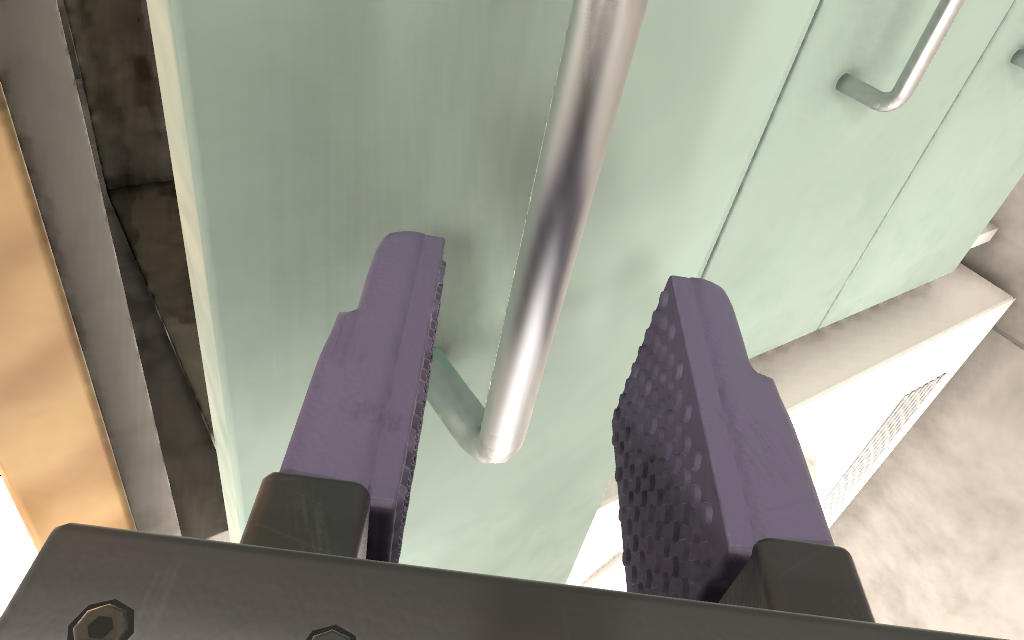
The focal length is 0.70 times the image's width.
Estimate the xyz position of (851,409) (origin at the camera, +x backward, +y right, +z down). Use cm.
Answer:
(-69.7, 32.7, 8.6)

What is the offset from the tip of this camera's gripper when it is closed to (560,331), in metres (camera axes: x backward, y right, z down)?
(-0.075, 0.009, 0.000)

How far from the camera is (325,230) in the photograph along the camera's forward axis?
137 mm

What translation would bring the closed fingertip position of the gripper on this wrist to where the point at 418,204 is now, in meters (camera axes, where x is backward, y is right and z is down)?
(-0.015, -0.023, -0.027)

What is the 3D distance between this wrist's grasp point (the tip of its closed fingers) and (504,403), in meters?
0.019

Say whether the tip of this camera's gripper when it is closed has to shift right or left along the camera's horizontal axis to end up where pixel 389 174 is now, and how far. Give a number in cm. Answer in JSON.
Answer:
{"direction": "left", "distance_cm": 2.8}

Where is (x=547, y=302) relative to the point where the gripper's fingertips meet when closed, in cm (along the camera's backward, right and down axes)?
(0.5, 0.2, -0.6)

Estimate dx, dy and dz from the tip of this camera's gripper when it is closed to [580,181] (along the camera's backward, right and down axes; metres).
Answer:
(0.021, 0.006, -0.024)

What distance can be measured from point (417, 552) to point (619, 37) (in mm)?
194

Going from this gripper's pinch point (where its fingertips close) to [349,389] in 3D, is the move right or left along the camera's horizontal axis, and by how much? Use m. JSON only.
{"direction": "left", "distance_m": 0.024}

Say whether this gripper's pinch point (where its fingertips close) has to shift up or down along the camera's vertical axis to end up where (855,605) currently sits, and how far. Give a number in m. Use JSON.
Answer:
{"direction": "down", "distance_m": 0.027}

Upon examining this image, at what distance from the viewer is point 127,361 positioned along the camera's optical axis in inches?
10.87

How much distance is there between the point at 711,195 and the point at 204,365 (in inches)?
5.51

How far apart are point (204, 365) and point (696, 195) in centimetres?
13.4

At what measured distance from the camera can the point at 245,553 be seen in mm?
64

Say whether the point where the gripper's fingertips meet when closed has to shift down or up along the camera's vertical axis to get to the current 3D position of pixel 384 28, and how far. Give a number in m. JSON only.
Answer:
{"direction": "up", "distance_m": 0.051}

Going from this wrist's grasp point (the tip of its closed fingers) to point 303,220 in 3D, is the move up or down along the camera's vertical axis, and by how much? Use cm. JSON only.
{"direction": "up", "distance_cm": 2.1}

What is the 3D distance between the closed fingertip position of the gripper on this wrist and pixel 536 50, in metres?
0.055

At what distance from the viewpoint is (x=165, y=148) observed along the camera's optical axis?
55.0 centimetres

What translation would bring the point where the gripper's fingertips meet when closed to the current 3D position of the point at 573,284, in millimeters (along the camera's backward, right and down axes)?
(-63, 12, -13)
